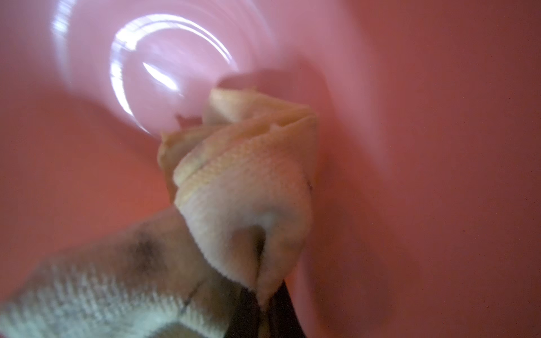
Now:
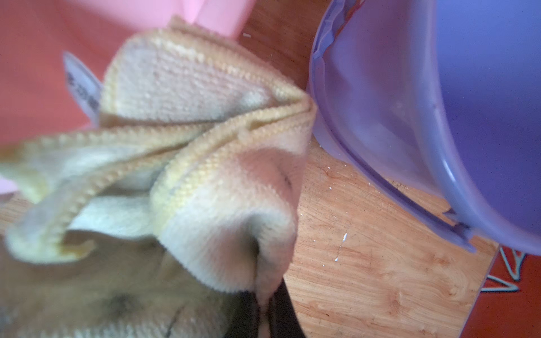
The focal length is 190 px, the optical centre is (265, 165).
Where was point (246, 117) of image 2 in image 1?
moved
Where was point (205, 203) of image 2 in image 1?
moved
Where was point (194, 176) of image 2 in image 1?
moved
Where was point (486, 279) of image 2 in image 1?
out of view
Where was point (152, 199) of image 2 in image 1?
moved
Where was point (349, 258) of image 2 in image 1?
out of view
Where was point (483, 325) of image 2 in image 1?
out of view
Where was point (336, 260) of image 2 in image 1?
out of view
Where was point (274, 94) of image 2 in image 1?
moved
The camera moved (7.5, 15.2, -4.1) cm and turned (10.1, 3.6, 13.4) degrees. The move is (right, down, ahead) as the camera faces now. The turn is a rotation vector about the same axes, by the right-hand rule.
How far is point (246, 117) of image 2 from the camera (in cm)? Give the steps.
Same point in image 1: it moved, so can't triangulate
Depth ≈ 6.3 cm
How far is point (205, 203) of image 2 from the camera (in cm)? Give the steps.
Same point in image 1: it moved, so can't triangulate
Depth ≈ 6.0 cm
